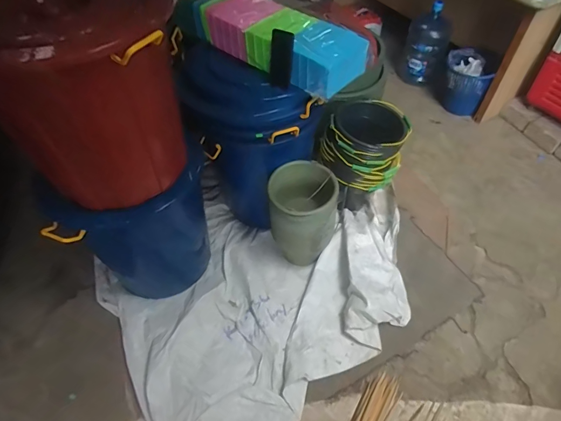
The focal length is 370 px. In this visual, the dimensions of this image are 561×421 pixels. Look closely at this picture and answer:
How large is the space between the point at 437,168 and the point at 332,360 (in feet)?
3.534

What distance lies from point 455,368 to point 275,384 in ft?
2.046

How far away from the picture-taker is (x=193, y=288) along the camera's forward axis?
1446 millimetres

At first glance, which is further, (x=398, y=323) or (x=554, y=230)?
(x=554, y=230)

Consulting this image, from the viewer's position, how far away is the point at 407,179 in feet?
5.772

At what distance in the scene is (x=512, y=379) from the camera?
1.229 meters

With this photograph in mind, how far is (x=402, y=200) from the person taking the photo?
1692 millimetres

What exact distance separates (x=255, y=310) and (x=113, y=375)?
50.3 cm

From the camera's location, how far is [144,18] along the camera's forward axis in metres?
0.830

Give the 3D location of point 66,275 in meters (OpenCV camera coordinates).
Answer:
(-0.813, 0.248, 1.471)

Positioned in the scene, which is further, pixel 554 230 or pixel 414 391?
pixel 554 230

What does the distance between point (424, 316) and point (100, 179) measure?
1242 millimetres

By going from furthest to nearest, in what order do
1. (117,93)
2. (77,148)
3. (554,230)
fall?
(554,230) > (77,148) > (117,93)

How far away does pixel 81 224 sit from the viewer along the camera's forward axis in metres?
1.052

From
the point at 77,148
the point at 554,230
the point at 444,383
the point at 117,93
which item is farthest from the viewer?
the point at 554,230

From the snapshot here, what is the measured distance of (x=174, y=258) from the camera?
1420 mm

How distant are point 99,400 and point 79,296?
0.394m

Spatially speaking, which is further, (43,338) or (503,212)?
(503,212)

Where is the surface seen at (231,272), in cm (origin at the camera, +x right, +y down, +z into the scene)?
(-18.7, 24.0, 144.2)

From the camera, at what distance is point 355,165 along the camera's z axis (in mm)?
1379

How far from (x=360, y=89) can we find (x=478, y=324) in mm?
1036

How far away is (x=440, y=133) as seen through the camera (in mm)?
1982

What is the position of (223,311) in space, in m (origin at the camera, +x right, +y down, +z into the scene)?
(-0.206, 0.369, 1.374)
